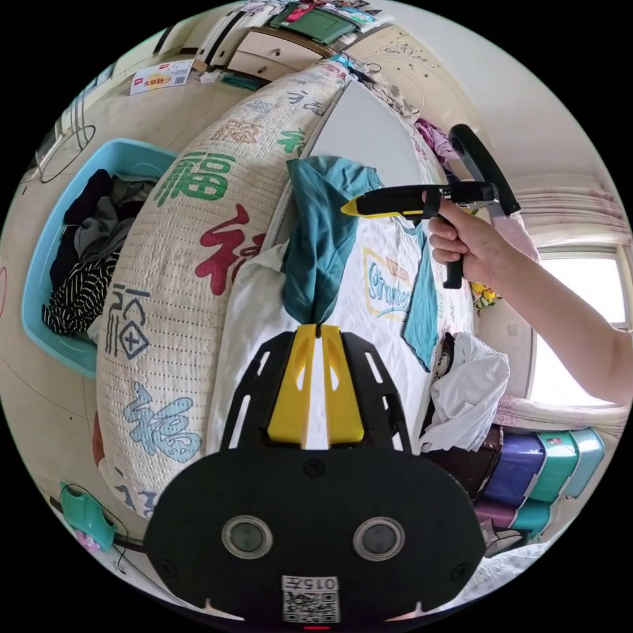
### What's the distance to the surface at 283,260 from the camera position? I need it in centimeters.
Somewhere near 19.8cm.

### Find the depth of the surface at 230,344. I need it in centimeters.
It's about 17.6cm away.

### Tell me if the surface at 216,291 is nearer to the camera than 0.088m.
Nope.

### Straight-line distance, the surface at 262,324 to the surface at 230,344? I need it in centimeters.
Close to 4.0cm.

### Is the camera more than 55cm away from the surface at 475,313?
Yep.

